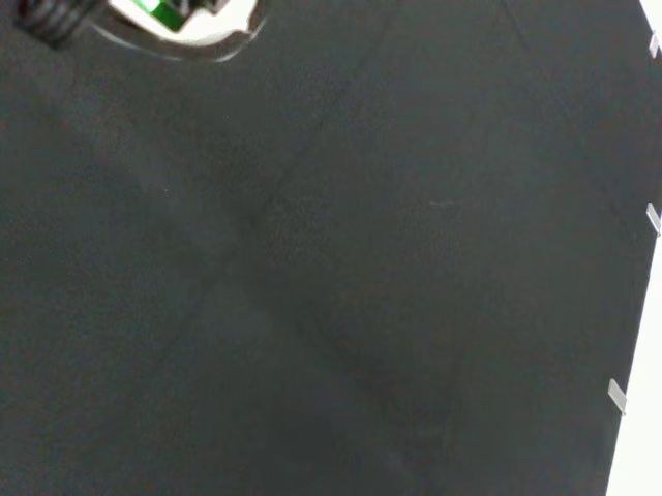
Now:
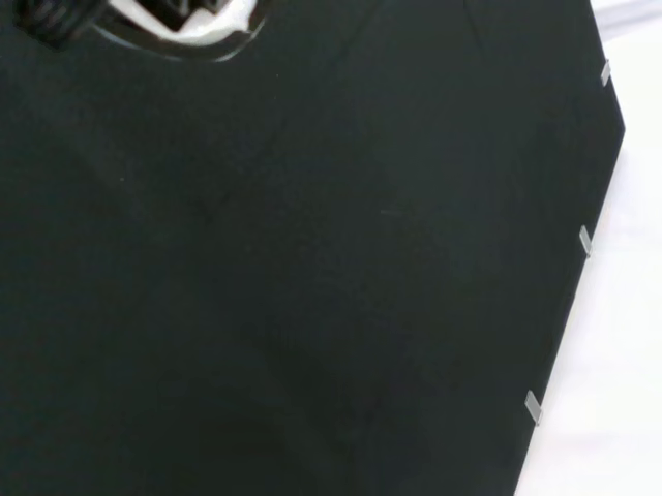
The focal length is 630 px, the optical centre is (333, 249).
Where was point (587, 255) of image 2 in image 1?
[657, 234]
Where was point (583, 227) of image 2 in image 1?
[650, 205]
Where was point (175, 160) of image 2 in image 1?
[216, 167]
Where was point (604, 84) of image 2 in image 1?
[654, 55]
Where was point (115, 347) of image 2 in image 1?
[174, 355]
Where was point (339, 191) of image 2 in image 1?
[384, 186]
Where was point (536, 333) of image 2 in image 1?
[611, 318]
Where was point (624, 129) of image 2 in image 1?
out of view
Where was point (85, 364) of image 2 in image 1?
[146, 373]
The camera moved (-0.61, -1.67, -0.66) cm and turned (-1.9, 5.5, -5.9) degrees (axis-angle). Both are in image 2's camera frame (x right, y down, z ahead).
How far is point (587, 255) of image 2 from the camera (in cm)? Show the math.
Match in image 1: (657, 234)
Lens distortion: small
With the camera's turn undone = (657, 234) rotated by (1.9, -5.5, 5.9) degrees = (585, 243)
Parallax in y = 243 - 255 = -12 px
Pixels from centre = 243 - 249 = -6 px
Depth = (focal length · move down - pixels from centre · move ahead) / parallax = (630 · (-1.67) - (-6) · (-0.66)) / (-12) = (-1052.1 - 3.96) / (-12) = -1056.06 / (-12) = 88.0 cm
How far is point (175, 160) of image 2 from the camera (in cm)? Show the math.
Match in image 1: (216, 167)
Lens distortion: small
With the camera's turn undone = (216, 167) rotated by (1.9, -5.5, 5.9) degrees = (162, 128)
Parallax in y = 128 - 160 = -32 px
Pixels from centre = 128 - 249 = -121 px
Depth = (focal length · move down - pixels from centre · move ahead) / parallax = (630 · (-1.67) - (-121) · (-0.66)) / (-32) = (-1052.1 - 79.86) / (-32) = -1131.96 / (-32) = 35.4 cm
